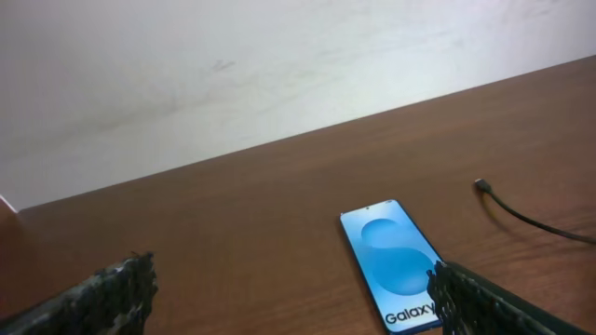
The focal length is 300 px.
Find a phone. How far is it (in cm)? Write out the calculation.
Pixel: (396, 254)
Endpoints: (366, 280), (435, 251)
Apparent span = sqrt((435 - 366)**2 + (280 - 251)**2) = 75 px
Real span ~ 7.4 cm
Distance = focal length * real span / apparent span = 300 * 7.4 / 75 = 29.6 cm
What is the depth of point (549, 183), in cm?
34.3
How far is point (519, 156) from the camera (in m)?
0.398
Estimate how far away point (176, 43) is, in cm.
54.2
